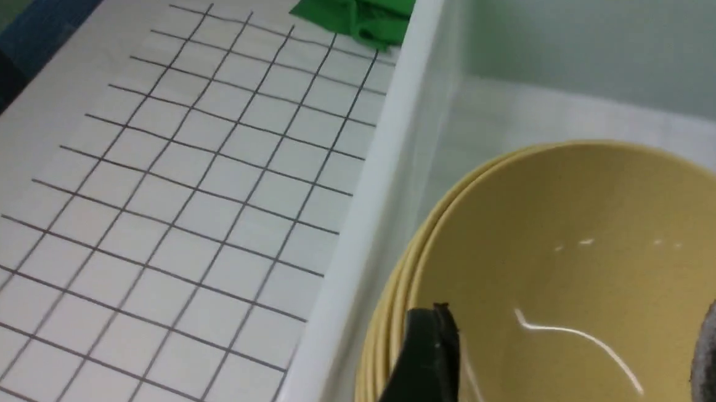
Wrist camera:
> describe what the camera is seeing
A close view of stacked round containers inside a white bin, next to a white surface marked with a grid and a piece of fabric at the top.
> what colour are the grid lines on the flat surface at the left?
Black or dark grey
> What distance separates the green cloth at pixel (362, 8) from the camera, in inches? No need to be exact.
Its depth is about 24 in.
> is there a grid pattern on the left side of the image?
Yes, there is
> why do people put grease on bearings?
Grease reduces friction and wear between the moving parts.
